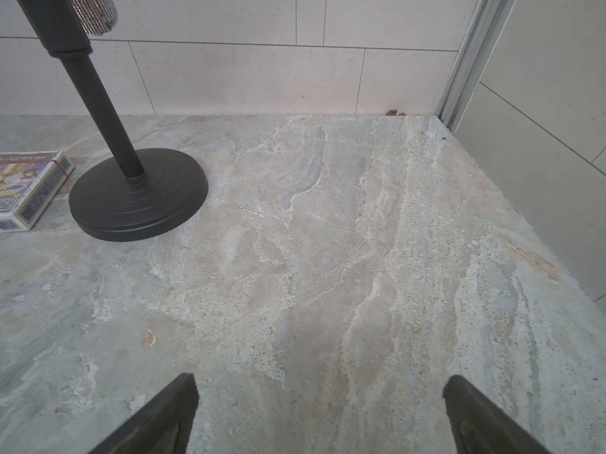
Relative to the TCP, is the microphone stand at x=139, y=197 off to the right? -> No
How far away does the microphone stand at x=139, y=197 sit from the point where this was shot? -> About 239 millimetres
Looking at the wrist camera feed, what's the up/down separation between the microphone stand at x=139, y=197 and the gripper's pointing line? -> Up 15 millimetres
